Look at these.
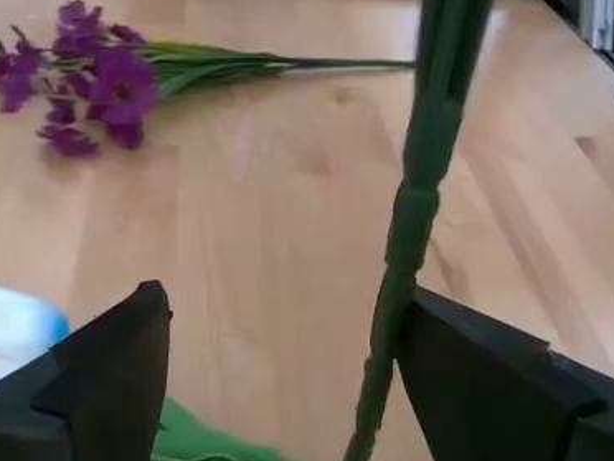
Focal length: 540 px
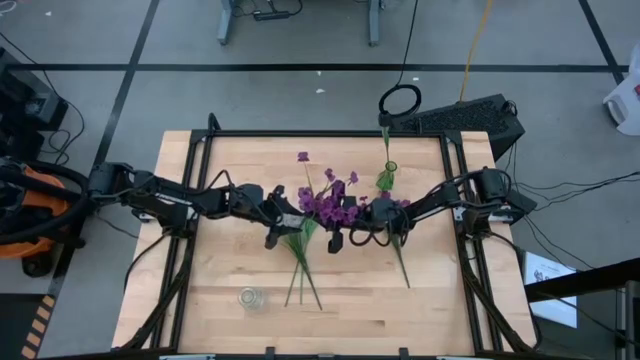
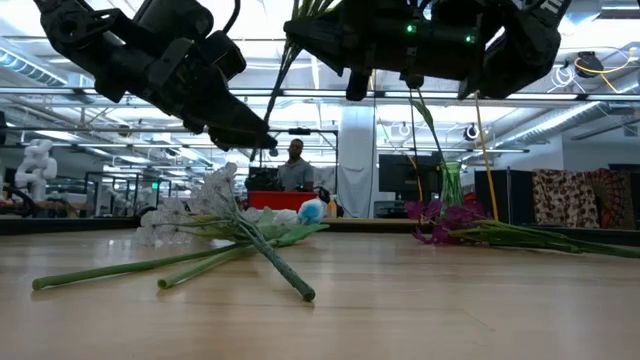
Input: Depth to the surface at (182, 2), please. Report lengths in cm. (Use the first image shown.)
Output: 45.9 cm
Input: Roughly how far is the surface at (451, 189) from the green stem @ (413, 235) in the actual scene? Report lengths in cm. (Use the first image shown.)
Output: 26.9 cm
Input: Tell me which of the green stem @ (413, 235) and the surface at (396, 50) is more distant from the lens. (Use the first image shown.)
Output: The surface at (396, 50)
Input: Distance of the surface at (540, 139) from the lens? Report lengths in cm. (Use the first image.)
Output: 40.8 cm
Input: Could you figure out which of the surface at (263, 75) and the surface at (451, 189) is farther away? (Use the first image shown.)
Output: The surface at (263, 75)
